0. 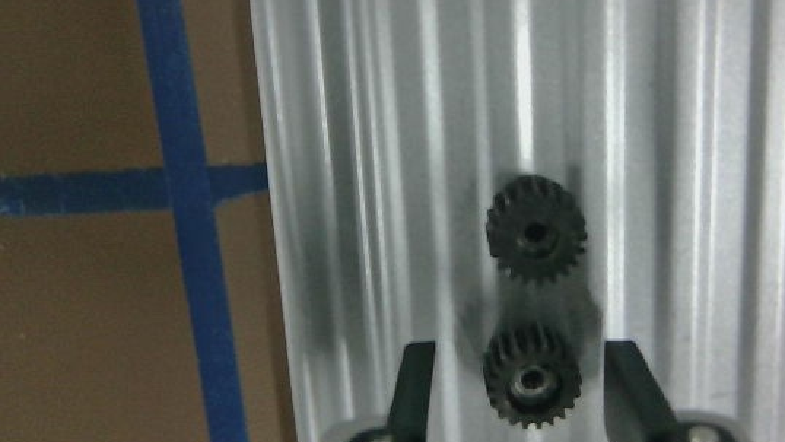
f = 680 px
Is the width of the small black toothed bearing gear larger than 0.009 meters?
yep

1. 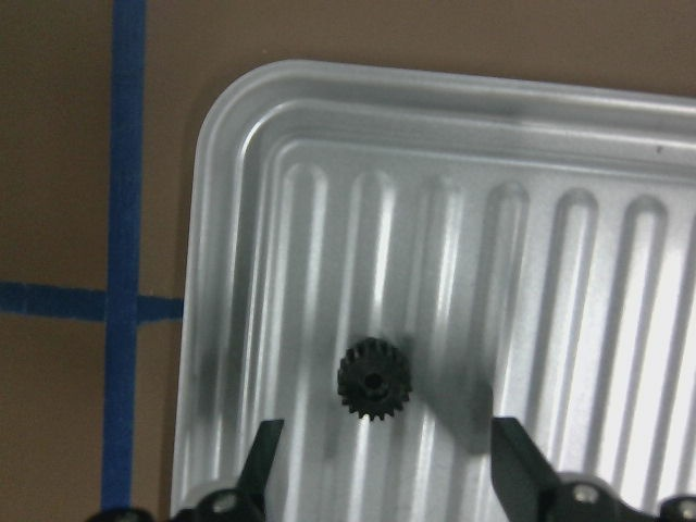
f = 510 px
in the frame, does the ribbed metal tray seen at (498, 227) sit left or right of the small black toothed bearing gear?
right

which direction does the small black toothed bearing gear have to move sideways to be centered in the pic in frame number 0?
left

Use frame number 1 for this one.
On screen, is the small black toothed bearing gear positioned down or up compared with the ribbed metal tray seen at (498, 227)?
down

